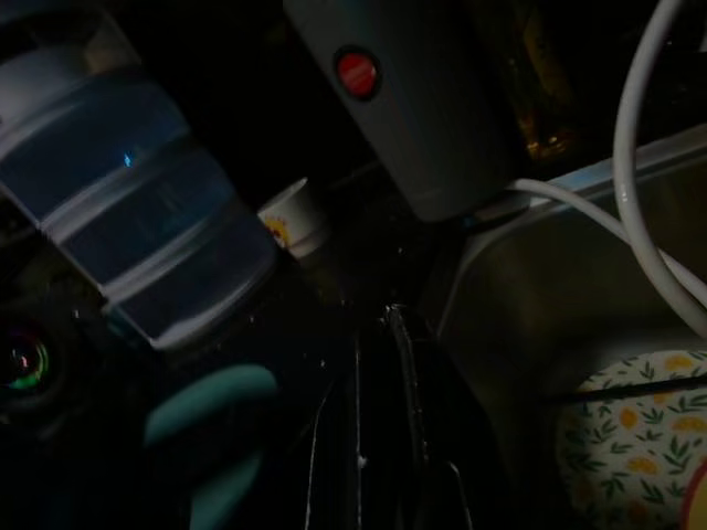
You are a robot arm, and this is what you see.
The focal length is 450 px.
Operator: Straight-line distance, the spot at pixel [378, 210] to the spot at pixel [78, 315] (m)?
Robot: 0.422
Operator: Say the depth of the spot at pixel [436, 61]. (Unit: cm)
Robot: 36.0
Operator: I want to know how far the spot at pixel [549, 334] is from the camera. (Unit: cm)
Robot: 40.4
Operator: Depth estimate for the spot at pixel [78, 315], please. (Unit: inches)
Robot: 23.0
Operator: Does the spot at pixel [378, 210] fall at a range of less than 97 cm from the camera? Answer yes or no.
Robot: Yes.
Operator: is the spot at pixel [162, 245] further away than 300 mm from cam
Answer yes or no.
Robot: Yes.
